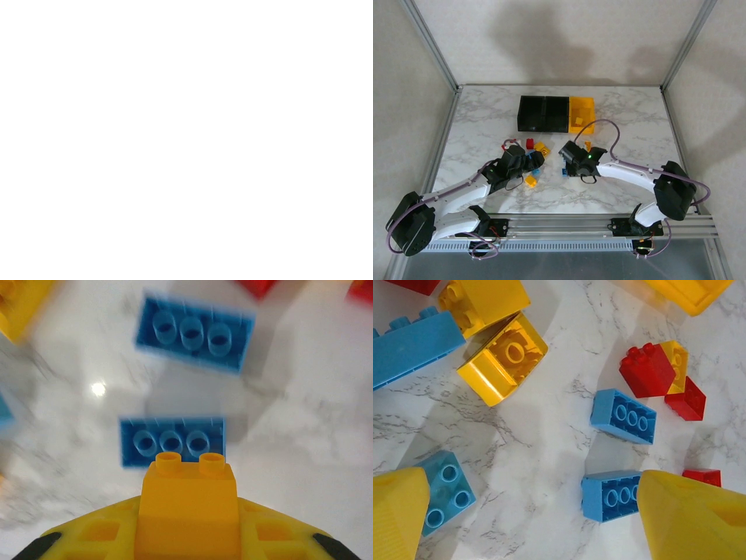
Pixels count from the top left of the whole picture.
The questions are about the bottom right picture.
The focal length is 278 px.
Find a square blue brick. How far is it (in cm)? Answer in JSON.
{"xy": [446, 490], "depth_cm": 14.5}
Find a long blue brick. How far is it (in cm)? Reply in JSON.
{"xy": [390, 356], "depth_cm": 12.4}
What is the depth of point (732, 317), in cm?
45.7
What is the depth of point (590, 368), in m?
0.245
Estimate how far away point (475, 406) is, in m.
0.180
